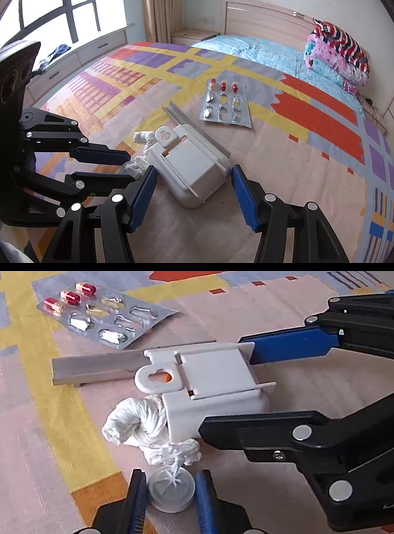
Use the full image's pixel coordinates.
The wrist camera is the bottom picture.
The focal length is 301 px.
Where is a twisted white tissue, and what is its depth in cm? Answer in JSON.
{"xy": [135, 423], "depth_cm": 12.9}
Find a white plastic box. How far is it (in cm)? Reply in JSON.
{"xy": [211, 389], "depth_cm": 13.7}
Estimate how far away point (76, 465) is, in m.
0.133
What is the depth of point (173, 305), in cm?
22.2
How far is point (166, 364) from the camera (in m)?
0.140
